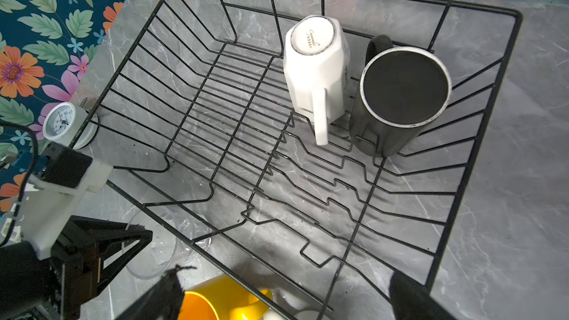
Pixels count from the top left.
Query: What is the projected distance from the fingertips to the white mug near column 316, row 50 along the approach direction (cm)? Round it. Just the number.
Result: 17
Query: How far off is the dish rack near column 397, row 206 from the hand's fingertips (cm)? Round it. Just the number.
Result: 25
Query: How much do the fingers need to go left or right to get in line with the white mug near column 316, row 50 (cm)? Round it.
Result: right: 4
Query: How much higher or lower than the tool line is the white mug near column 316, row 50, as seen by the wrist camera (cm)? Round it.
Result: up: 9
Query: Is the black mug near column 405, row 87 positioned to the left or right of the gripper in this frame?
Result: right
Query: What's the approach distance from the fingertips to the black mug near column 405, row 87 (cm)? Round it. Just the number.
Result: 14
